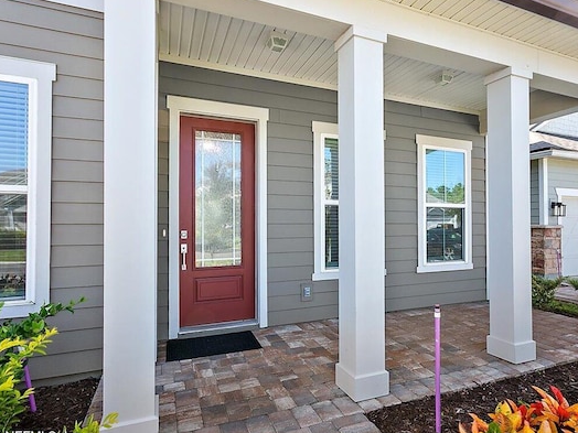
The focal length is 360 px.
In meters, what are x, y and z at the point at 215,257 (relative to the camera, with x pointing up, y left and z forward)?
(-0.46, 0.81, 4.07)

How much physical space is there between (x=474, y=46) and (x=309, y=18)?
147cm

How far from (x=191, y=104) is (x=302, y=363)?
2.80m

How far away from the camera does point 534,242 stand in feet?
23.0

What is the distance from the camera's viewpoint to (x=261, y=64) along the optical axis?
12.7 feet

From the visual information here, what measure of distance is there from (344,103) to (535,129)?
802 centimetres

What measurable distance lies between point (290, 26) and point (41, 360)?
10.0ft

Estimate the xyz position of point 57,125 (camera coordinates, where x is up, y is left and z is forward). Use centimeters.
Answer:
(68, 173, 284)

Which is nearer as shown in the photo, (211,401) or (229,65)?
(211,401)

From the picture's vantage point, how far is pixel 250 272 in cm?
420

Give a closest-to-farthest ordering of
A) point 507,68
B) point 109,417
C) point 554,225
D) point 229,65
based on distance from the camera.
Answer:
point 109,417 → point 507,68 → point 229,65 → point 554,225

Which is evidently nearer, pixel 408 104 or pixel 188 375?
pixel 188 375

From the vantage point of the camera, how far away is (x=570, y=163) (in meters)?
7.30

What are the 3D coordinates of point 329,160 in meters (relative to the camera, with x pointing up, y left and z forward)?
(0.70, -0.51, 4.51)

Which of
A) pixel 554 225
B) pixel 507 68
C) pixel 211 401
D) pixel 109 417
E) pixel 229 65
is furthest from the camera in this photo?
pixel 554 225

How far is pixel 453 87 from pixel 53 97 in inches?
166

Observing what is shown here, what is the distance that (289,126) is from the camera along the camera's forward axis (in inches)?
168

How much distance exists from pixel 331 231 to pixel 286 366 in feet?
6.23

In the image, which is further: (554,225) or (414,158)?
(554,225)

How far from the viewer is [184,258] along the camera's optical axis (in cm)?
392

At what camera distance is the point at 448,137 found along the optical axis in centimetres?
519

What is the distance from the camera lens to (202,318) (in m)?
3.99

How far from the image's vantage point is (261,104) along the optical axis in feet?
13.6
